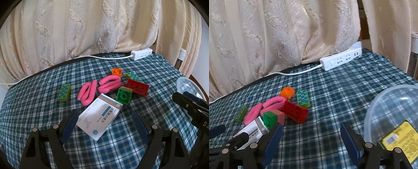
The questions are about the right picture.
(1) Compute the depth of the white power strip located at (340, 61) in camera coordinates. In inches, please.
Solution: 15.4
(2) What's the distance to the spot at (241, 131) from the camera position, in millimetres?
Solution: 211
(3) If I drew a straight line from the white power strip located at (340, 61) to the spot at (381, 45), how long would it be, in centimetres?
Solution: 27.3
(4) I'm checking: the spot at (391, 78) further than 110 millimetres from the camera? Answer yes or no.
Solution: yes
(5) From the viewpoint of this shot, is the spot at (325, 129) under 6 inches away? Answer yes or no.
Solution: no
